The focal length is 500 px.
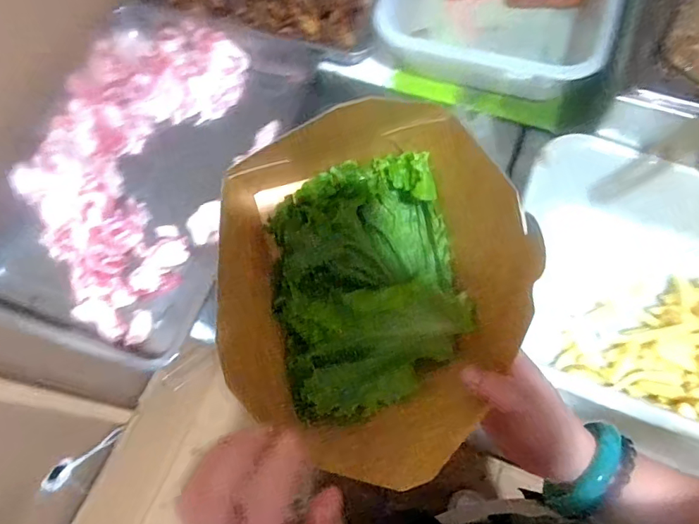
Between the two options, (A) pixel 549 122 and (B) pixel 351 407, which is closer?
(B) pixel 351 407

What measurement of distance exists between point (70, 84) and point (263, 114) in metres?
0.272

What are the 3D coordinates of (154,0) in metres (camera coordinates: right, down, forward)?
(-0.300, -0.403, 0.801)

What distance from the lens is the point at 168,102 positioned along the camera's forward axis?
2.432 feet

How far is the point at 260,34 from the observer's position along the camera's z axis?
2.498 feet

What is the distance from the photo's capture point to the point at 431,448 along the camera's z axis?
27.2 centimetres

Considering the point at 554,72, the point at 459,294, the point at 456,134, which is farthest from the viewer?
the point at 554,72

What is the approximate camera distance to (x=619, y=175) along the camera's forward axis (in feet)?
1.940

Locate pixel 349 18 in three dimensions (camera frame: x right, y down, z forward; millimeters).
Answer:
(1, -364, 767)

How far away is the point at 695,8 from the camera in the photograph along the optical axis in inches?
25.21

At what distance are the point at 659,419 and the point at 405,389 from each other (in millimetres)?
280

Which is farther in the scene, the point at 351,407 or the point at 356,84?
the point at 356,84

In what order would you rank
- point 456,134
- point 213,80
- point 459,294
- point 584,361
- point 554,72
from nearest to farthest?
point 456,134
point 459,294
point 584,361
point 554,72
point 213,80

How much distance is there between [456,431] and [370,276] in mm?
126

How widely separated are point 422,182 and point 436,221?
33mm

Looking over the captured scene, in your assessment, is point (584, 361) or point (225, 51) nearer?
point (584, 361)

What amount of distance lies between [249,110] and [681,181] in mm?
578

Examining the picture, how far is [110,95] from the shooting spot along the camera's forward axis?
0.710 m

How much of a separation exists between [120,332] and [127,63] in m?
0.378

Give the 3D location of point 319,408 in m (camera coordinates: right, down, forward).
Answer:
(-0.020, 0.098, 0.328)

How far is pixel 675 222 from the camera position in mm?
611

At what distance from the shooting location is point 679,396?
51.0 centimetres

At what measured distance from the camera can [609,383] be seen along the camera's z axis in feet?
1.778
